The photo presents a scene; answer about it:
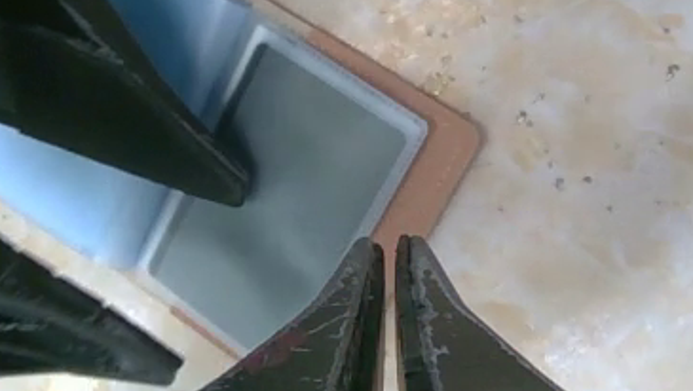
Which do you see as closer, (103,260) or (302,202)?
(302,202)

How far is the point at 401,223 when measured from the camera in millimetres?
235

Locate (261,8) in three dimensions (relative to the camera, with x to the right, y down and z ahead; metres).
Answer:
(-0.025, -0.056, 0.243)

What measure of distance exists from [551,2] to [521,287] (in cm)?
8.1

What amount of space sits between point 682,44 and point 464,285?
91 millimetres

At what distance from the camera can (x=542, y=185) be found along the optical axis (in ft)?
0.746

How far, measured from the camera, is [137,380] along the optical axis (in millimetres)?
209

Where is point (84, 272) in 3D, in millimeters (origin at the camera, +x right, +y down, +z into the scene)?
(-87, 25, 286)

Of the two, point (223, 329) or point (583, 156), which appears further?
point (223, 329)

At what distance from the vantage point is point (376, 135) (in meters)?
0.230

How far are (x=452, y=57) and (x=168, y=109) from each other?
7.9 centimetres

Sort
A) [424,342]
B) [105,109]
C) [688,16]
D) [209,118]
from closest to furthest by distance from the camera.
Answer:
[424,342] < [688,16] < [105,109] < [209,118]

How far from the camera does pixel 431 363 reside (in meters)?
0.089

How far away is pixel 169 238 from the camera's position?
258 millimetres

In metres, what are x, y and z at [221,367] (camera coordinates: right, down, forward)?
(-0.039, 0.054, 0.270)

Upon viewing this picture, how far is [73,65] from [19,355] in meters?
0.072

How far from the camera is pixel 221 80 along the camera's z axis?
0.243 m

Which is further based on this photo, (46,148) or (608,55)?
(46,148)

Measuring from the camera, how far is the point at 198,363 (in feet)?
0.913

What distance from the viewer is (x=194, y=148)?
8.96 inches

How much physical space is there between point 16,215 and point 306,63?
0.123m

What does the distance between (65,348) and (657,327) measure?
0.154 metres

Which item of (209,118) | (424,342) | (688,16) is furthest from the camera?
(209,118)
